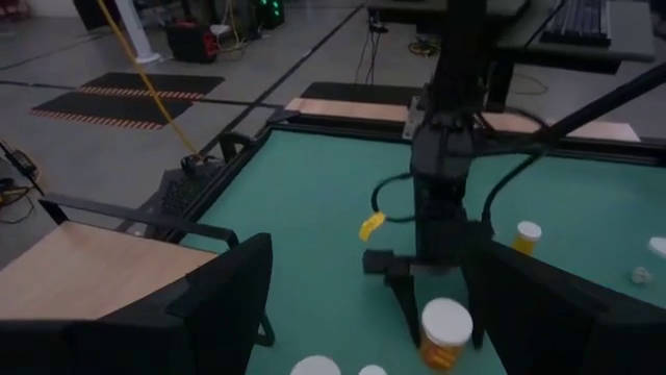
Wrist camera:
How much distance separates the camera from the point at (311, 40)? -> 4.220 meters.
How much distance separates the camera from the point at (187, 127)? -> 2.630 meters.
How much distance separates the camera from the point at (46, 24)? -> 5.168 meters.
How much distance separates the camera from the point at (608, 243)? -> 0.446 meters.
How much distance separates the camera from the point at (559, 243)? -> 0.451 meters.
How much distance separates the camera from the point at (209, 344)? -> 0.067 meters.
